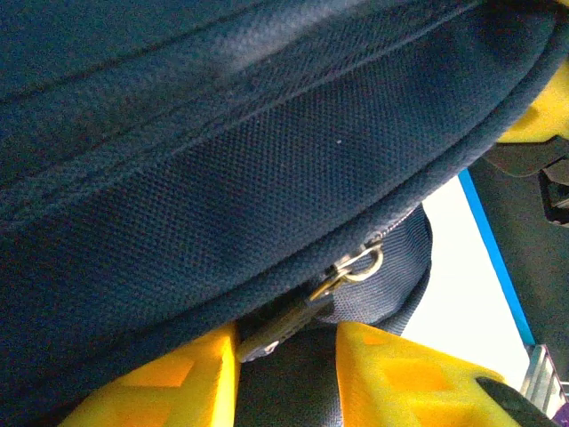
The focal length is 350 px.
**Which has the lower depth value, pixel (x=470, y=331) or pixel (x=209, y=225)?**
Pixel (x=209, y=225)

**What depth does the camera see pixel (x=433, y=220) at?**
41.0 cm

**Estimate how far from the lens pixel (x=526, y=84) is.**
6.8 cm

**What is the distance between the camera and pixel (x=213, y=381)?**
6.3 cm

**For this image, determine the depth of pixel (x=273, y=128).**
6.1 cm

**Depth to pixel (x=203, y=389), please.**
6.0 cm

